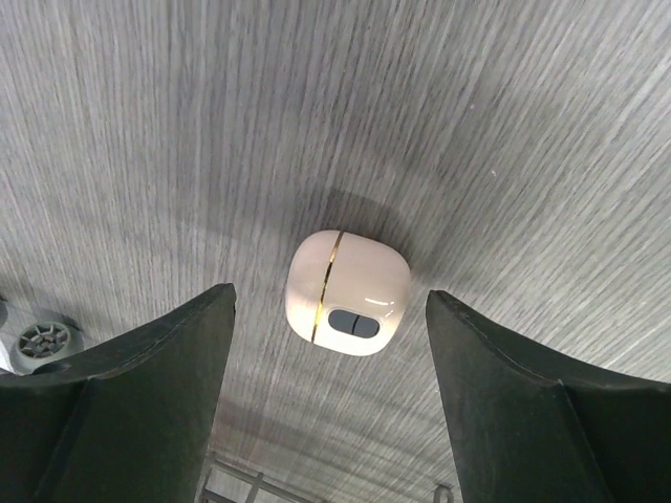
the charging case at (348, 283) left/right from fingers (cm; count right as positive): 0.7
